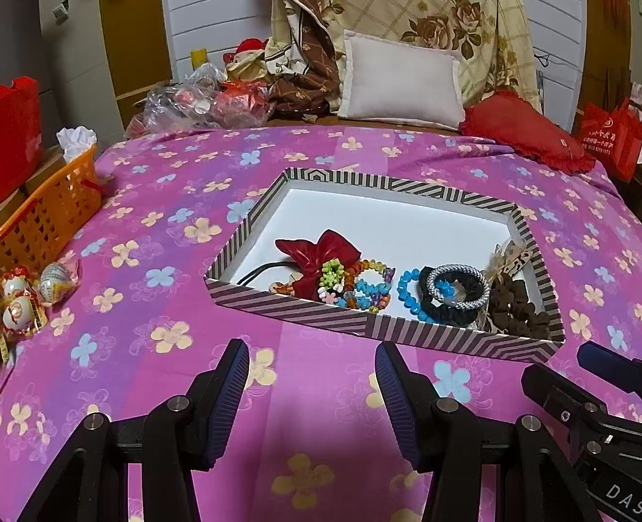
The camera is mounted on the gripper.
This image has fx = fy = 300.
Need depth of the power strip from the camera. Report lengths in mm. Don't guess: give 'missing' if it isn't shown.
missing
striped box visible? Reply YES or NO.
YES.
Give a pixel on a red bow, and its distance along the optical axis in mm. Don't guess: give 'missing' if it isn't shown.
(322, 255), 289 millimeters
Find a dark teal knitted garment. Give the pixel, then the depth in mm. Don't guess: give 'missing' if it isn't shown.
missing
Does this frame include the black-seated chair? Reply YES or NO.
NO.
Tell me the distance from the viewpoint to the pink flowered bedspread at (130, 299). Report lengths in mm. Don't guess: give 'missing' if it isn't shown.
280
